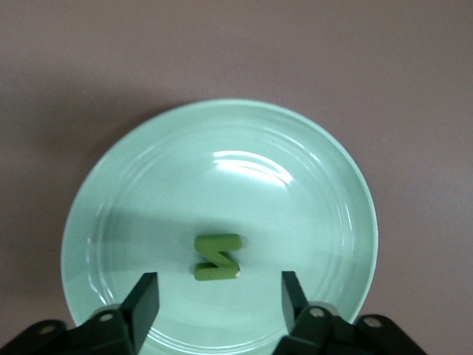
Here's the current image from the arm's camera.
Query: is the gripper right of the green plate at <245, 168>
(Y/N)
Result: N
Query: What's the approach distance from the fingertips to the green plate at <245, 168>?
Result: 2.9 cm
